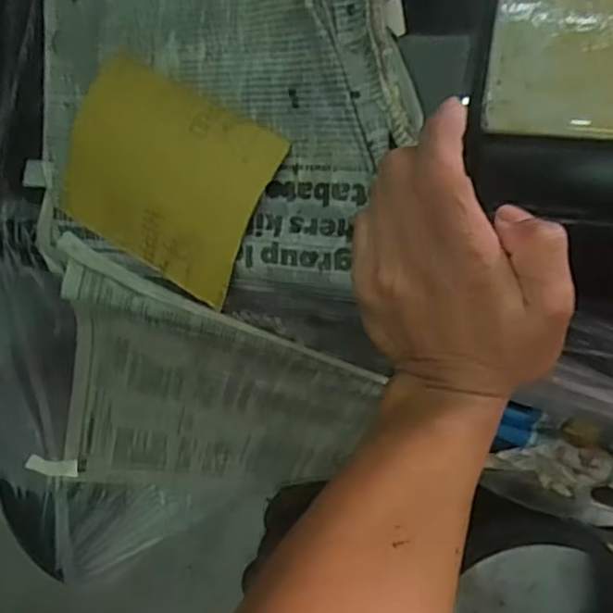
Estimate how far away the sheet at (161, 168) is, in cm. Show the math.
Opposite edges: (72, 128), (249, 220)
Actual span ≈ 12.2 cm
Span in pixels = √((249 - 72)² + (220 - 128)²) = 199 px
Focal length ≈ 650 px
Depth = focal length · actual span / span in pixels = 650 · 12.2 / 199 = 39.8 cm
